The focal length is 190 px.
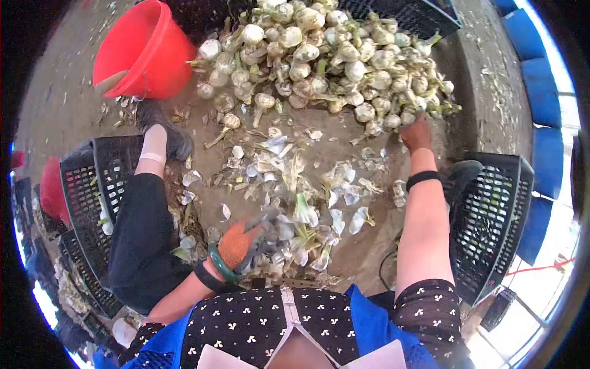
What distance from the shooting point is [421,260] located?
0.22 m

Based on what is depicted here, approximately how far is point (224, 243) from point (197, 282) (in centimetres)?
8.0

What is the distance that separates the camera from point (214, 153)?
0.47 meters

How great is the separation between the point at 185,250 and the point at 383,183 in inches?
24.97

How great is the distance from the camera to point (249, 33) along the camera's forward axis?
268 millimetres

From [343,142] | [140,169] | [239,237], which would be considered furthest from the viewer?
[343,142]

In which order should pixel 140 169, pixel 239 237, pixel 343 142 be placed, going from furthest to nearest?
pixel 343 142, pixel 140 169, pixel 239 237

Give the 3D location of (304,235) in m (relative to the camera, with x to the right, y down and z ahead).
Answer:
(0.015, 0.149, 0.475)

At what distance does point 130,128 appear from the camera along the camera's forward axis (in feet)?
1.41

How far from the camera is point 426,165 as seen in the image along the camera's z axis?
0.33m

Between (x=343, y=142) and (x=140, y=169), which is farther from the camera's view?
(x=343, y=142)

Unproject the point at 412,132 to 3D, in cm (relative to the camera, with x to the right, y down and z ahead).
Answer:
(26.2, -10.4, 36.9)

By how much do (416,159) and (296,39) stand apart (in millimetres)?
337

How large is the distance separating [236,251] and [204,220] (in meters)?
0.30

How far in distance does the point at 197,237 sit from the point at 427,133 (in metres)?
0.69

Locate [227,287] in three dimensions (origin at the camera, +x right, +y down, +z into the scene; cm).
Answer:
(-12.1, 18.6, 26.5)

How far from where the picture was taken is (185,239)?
472 millimetres

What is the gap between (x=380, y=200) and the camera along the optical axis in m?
0.52

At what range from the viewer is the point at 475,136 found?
0.42m

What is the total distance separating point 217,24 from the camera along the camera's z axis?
382mm

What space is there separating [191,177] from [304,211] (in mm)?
323
